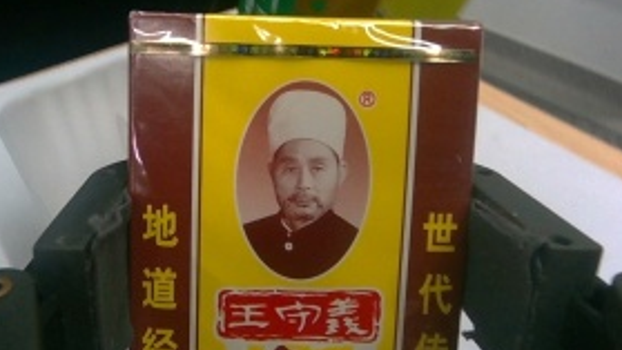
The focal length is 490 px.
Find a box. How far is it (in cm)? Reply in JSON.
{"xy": [302, 114], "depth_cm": 7.8}
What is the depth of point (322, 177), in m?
0.08
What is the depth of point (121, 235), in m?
0.08
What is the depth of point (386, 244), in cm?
8.0
